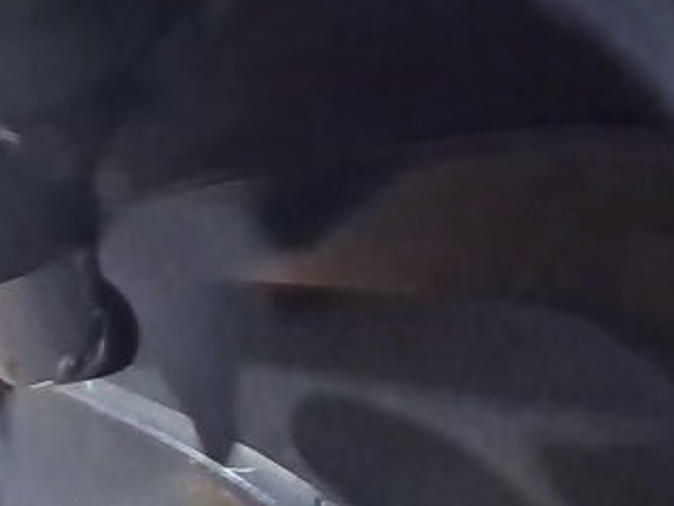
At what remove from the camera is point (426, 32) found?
69 millimetres

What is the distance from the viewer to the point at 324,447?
0.102 m

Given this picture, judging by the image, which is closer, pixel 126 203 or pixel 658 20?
pixel 658 20

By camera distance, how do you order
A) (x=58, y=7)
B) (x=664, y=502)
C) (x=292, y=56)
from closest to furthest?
(x=58, y=7)
(x=292, y=56)
(x=664, y=502)

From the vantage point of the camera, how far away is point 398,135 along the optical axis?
78mm

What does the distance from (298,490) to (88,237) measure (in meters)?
0.054

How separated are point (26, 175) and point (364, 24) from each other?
0.131 ft

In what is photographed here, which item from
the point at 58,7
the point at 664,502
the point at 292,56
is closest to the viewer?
the point at 58,7

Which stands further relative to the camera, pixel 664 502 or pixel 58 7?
pixel 664 502

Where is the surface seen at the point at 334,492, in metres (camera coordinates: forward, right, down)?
(0.101, 0.000, 0.037)

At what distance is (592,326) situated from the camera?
0.084 metres

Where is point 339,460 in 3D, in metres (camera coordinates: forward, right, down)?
(0.100, 0.000, 0.032)

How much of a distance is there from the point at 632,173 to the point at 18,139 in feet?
0.210

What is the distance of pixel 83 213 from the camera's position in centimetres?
7.6

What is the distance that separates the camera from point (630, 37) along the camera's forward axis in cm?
6.2

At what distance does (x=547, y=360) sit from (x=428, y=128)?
0.116ft

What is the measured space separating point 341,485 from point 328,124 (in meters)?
0.056

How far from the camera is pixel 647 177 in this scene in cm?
6.9

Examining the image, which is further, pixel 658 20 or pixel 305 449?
pixel 305 449

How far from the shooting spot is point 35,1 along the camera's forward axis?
5.1 cm

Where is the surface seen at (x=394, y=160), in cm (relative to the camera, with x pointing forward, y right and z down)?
(8.0, 0.7, -1.1)

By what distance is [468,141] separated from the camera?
0.076m
